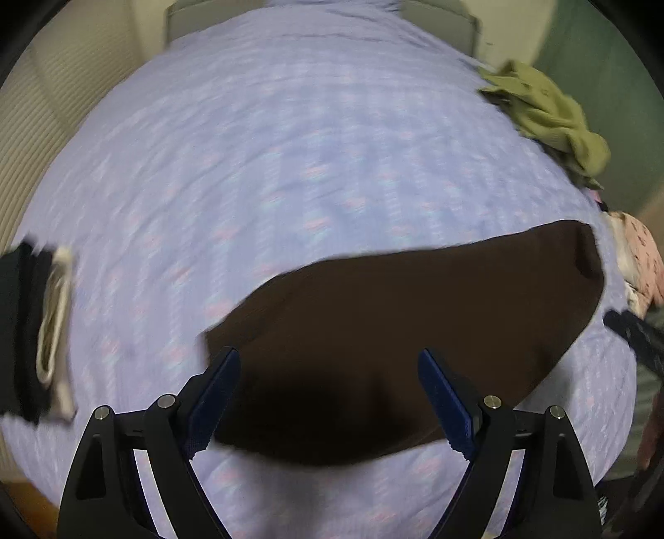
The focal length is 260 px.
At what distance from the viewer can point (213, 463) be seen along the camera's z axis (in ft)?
0.607

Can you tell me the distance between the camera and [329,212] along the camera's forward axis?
27.6 centimetres

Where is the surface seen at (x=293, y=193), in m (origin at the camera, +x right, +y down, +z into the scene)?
(-0.041, -0.103, 0.281)

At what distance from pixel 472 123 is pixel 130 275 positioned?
65.8 centimetres

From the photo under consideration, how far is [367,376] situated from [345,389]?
21mm

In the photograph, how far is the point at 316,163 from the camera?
302mm

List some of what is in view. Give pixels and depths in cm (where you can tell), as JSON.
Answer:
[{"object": "pink patterned garment", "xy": [639, 265]}, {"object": "lilac patterned bed cover", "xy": [270, 166], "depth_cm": 29.5}, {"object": "crumpled olive garment", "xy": [548, 112]}]

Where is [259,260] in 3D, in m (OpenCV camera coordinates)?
(-0.070, -0.022, 0.252)

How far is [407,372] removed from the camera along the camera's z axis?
7.93 inches

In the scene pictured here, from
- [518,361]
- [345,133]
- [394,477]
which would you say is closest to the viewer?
[394,477]

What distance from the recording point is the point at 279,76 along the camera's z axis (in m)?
0.403

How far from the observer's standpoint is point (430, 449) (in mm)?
202

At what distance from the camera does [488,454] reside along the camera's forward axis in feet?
0.152

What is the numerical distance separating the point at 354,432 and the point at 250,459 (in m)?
0.103

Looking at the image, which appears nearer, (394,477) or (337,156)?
(394,477)

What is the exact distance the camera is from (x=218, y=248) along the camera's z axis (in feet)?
0.835

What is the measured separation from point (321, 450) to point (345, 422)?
3.6cm

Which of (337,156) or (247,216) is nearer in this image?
(247,216)
